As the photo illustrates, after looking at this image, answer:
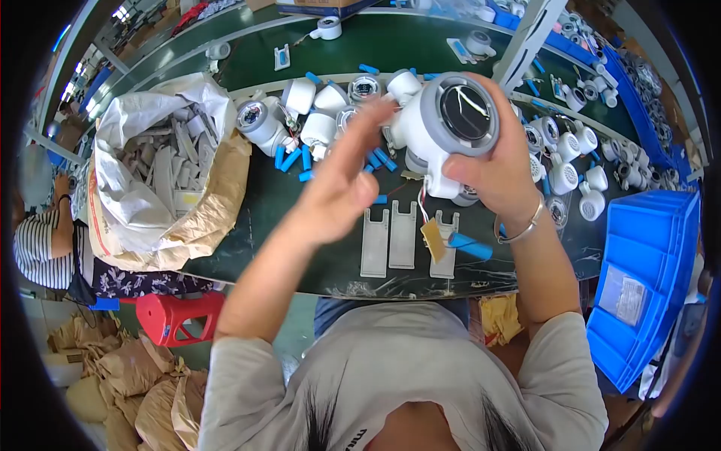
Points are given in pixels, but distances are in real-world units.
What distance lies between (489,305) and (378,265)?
0.808 m

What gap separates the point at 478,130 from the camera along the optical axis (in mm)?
129

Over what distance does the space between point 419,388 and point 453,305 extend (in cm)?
34.4

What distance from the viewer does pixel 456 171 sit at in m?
0.128

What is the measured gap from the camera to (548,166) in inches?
14.18

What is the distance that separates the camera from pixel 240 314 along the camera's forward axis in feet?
0.725

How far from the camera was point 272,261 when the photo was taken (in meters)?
0.212

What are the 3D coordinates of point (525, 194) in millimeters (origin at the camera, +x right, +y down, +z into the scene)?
(126, -19, 151)

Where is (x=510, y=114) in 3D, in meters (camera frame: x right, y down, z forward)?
(0.108, -0.077, 0.136)

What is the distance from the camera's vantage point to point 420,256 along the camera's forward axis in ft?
1.176

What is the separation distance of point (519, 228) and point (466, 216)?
183mm

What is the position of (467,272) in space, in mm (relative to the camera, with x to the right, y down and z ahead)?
(166, 90, 350)

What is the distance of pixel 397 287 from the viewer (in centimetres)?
35.1

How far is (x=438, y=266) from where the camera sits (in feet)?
1.151

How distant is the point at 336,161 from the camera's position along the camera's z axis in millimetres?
172
